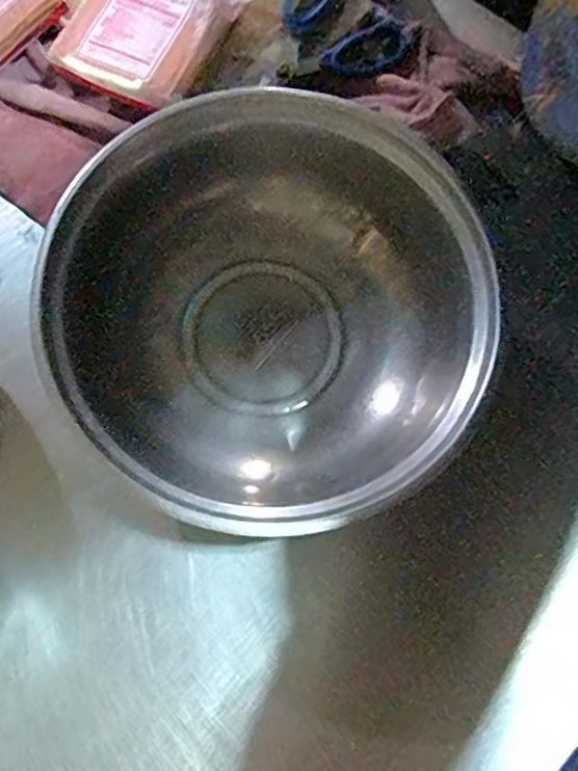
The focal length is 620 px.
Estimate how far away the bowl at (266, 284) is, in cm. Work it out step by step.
Opposite edges: (31, 311), (502, 311)
True size ≈ 31.3 cm
Size in pixels = 502 - 31 = 471 px
Distance from the camera = focal length × true size / size in pixels = 620 × 31.3 / 471 = 41.2 cm
